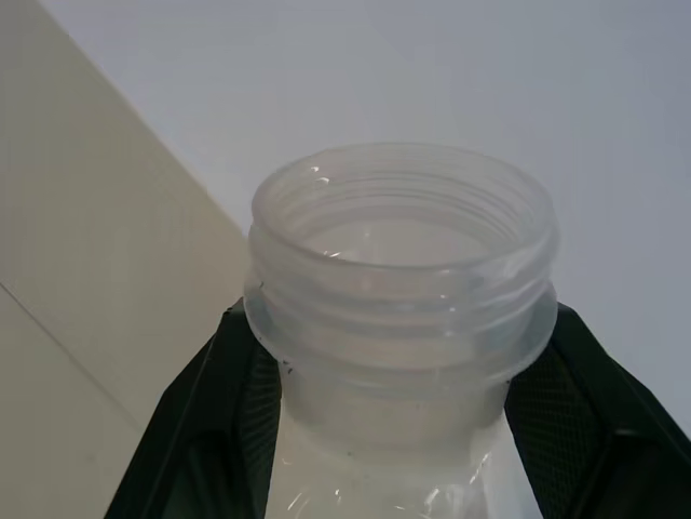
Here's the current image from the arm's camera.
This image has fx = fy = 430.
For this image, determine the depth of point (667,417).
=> 5.9 cm from the camera.
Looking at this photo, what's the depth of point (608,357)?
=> About 6.6 cm from the camera.
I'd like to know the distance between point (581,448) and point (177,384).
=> Estimated: 6.1 cm.
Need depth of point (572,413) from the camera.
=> Roughly 6.3 cm from the viewpoint.
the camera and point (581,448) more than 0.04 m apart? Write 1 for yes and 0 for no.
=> 1
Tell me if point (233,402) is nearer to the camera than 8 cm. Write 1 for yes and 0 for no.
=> 1
